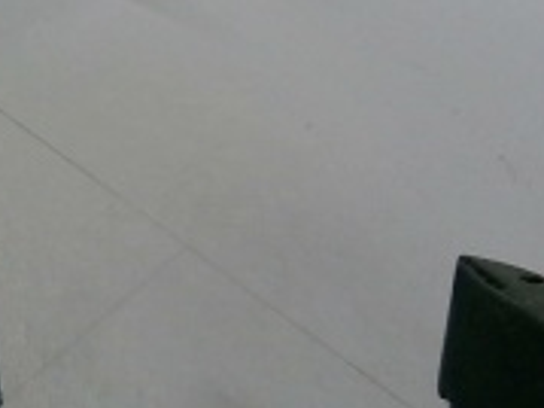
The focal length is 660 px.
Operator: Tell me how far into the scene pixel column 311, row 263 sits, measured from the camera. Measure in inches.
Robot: 6.9 inches
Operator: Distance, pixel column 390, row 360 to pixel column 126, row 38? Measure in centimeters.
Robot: 14.4 centimeters
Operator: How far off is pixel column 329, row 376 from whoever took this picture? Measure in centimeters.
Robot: 15.3 centimeters
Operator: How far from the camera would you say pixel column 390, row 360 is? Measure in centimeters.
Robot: 15.8 centimeters
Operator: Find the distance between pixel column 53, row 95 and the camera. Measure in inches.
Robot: 8.2 inches
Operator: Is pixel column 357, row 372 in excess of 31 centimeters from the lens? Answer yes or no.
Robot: no
